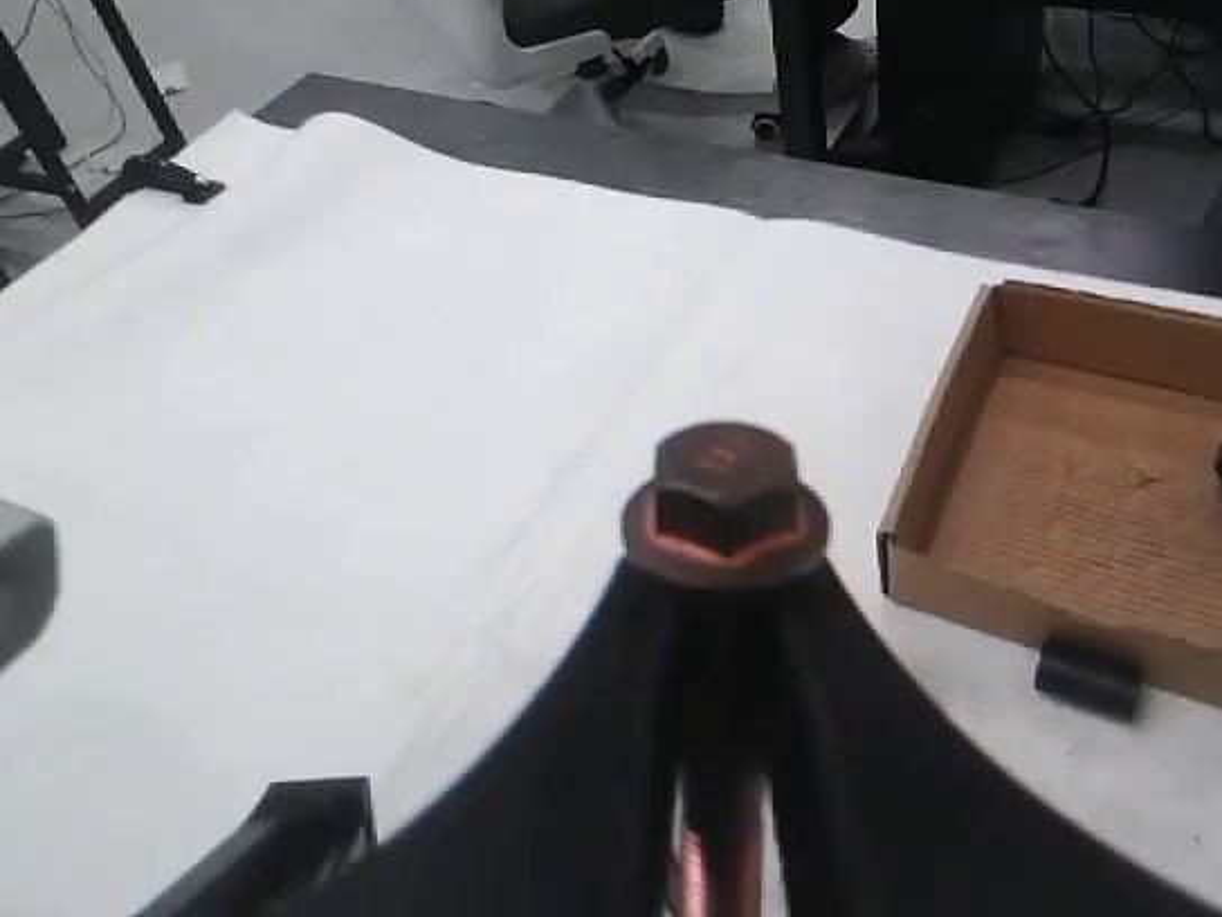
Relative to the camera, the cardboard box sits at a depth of 485mm.
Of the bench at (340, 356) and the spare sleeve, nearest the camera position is the spare sleeve.
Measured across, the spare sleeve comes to 20mm.
